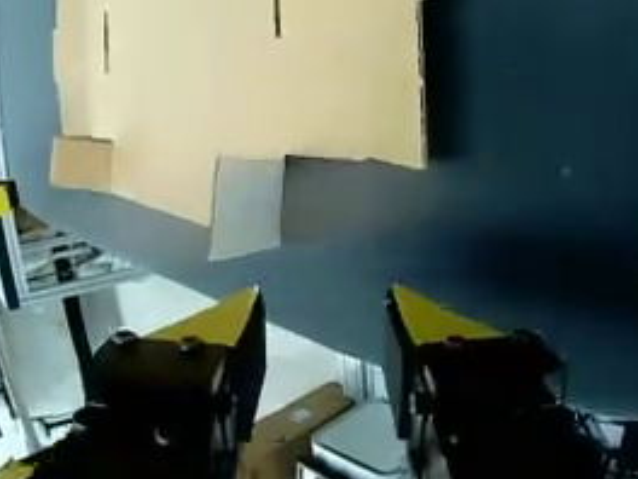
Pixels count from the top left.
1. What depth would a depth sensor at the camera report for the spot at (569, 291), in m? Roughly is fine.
Looks like 0.13 meters.
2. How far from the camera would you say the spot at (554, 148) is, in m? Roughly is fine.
Approximately 0.13 meters.
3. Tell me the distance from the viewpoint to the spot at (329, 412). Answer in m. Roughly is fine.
1.29 meters or so.
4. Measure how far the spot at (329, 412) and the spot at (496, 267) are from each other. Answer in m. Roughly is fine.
Roughly 1.23 meters.
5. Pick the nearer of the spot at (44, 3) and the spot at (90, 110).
The spot at (90, 110).
